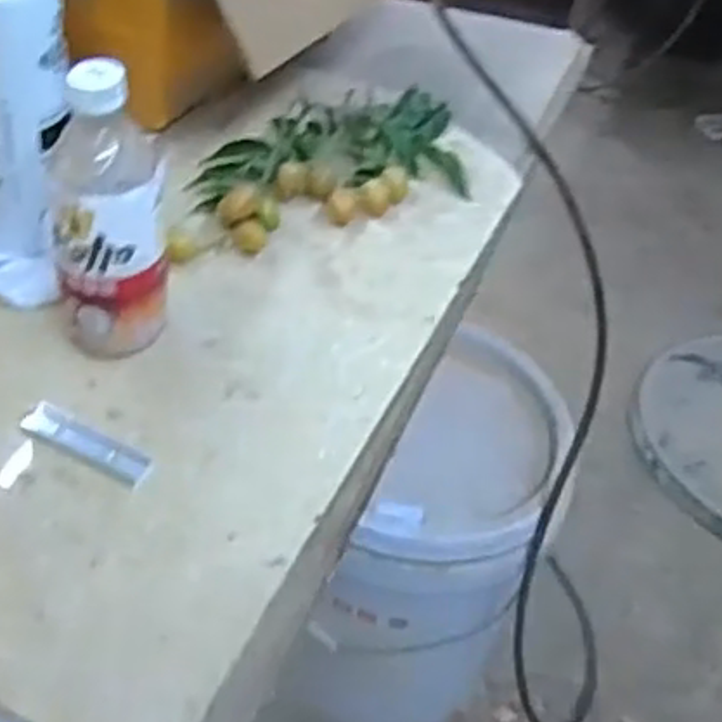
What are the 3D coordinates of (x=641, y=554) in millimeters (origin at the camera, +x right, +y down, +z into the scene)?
(341, 235, 1440)

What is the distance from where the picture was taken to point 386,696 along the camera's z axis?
127.8 cm

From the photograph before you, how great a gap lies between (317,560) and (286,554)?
2.9 cm

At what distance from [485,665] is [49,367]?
825 mm

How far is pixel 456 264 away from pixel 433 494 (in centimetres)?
37.6

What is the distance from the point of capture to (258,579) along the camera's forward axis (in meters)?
0.543

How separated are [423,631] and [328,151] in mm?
513

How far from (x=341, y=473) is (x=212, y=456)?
73 millimetres

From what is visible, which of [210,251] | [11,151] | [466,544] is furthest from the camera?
[466,544]

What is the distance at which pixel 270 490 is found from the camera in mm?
580

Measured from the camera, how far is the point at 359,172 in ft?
2.550

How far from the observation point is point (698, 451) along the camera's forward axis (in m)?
1.549

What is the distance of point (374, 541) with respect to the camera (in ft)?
3.125

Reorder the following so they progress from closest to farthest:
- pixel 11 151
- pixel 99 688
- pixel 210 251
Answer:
pixel 99 688, pixel 11 151, pixel 210 251

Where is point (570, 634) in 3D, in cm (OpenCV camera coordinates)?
(23.7, 31.8, 135.6)

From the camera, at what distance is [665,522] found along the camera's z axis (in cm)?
147.4

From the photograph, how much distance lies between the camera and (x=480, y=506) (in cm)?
105.8

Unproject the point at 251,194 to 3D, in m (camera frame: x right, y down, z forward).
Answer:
(-0.077, -0.118, 0.721)

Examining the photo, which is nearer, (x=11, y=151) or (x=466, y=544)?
(x=11, y=151)

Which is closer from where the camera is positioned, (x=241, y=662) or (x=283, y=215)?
(x=241, y=662)

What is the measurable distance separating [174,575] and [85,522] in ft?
0.193

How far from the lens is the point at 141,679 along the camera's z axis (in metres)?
0.502

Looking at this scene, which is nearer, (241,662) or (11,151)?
(241,662)
